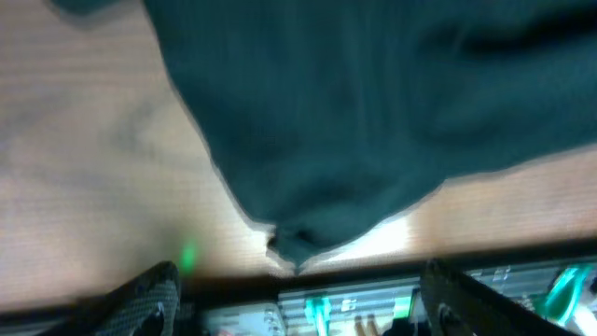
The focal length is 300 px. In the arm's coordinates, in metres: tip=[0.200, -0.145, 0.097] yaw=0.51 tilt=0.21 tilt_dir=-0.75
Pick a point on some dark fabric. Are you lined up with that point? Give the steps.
Dark fabric: pixel (359, 99)
Going straight down, the gripper lands at: (288, 114)
Offset right in the picture ≈ 0.042 m
Offset up in the picture ≈ 0.009 m
Picture right, in the arm's axes = (cos(yaw), sin(yaw)) = (cos(0.51), sin(0.51)) = (0.873, 0.488)
Picture up, in the arm's axes = (-sin(yaw), cos(yaw)) = (-0.488, 0.873)
Move = offset right × picture right + offset up × picture up = 0.042 × (0.873, 0.488) + 0.009 × (-0.488, 0.873) = (0.032, 0.028) m
Target = tip + move = (0.200, -0.145) + (0.032, 0.028) = (0.232, -0.117) m
Length of the move = √(0.032² + 0.028²) = 0.043 m
Lined up (within 0.02 m)? 0.043 ≥ 0.02, so no
